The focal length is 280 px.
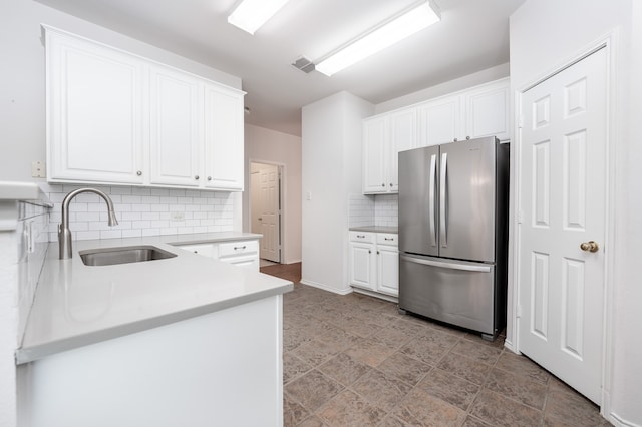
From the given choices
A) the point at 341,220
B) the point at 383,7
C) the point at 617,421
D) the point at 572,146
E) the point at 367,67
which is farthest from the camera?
the point at 341,220

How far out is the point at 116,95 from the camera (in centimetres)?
215

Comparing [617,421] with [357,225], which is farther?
[357,225]

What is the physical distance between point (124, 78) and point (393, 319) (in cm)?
321

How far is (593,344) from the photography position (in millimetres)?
1572

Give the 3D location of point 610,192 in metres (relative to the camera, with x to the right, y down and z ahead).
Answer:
(1.56, -0.11, 1.48)

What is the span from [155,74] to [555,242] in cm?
330

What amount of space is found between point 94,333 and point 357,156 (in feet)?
11.7

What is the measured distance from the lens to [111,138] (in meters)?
2.14

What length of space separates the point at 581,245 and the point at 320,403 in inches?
70.3

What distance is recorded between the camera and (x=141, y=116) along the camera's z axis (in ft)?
7.47

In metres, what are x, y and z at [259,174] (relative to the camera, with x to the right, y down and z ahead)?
(-1.37, -0.86, 6.12)

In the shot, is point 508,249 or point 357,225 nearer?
point 508,249

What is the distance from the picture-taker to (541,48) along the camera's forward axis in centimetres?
194

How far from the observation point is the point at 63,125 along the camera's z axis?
195cm

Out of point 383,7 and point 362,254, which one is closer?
point 383,7

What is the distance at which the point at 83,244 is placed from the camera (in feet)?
6.61

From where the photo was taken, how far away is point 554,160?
1.82 metres

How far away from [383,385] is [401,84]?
10.6 feet

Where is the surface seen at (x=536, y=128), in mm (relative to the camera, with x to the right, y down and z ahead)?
(1544, -608, 1976)

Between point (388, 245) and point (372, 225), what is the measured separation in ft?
2.64

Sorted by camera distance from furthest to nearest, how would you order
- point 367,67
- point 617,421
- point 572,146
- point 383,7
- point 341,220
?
1. point 341,220
2. point 367,67
3. point 383,7
4. point 572,146
5. point 617,421

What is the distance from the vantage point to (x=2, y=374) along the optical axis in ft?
1.45
